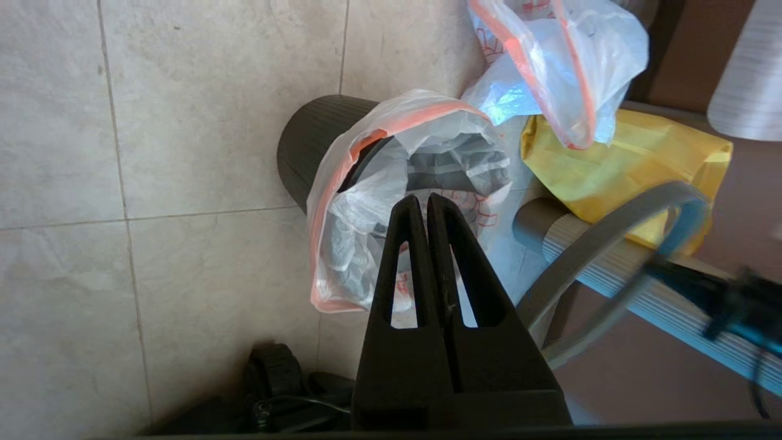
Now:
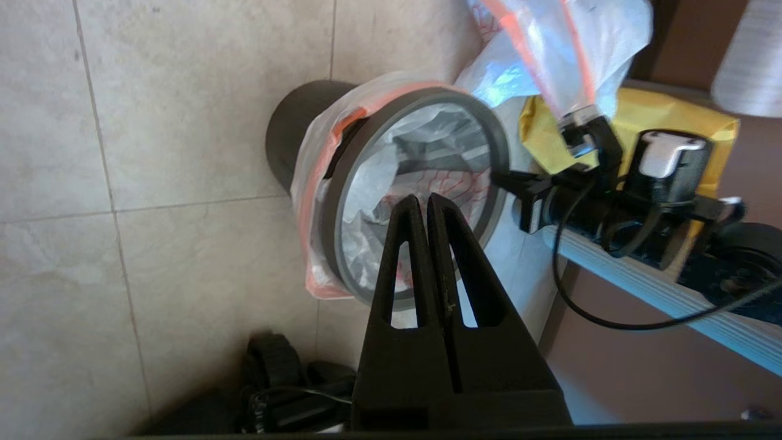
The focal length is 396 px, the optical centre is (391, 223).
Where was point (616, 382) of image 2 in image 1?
[615, 399]
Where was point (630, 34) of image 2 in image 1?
[628, 59]
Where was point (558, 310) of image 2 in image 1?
[557, 325]
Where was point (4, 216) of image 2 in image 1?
[22, 222]
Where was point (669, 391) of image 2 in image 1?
[668, 409]
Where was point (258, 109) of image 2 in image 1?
[269, 124]
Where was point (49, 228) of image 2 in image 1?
[63, 235]
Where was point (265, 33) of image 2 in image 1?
[278, 51]
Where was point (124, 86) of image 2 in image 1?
[142, 99]
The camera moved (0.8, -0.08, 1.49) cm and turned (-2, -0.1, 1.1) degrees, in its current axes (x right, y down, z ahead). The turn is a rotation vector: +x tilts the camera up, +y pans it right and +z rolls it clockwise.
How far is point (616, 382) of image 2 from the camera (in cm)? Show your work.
Match in image 1: (615, 399)
Lens distortion: small
With the camera's turn undone = (615, 399) rotated by (2, 0.1, -1.1) degrees = (616, 379)
Shift in y = 379 − 382 = -3 px, too small to triangulate
Estimated depth ≈ 120.0 cm
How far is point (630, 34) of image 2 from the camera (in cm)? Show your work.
Match in image 1: (628, 59)
Lens distortion: small
With the camera's turn undone = (628, 59) rotated by (2, 0.1, -1.1) degrees = (629, 38)
Shift in y = 38 − 34 = 4 px, too small to triangulate
Estimated depth ≈ 55.4 cm
